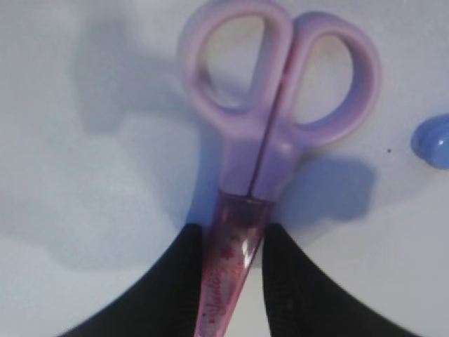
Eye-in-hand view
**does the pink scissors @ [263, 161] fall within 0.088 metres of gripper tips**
yes

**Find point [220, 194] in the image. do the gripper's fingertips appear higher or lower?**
lower

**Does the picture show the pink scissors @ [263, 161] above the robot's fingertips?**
yes

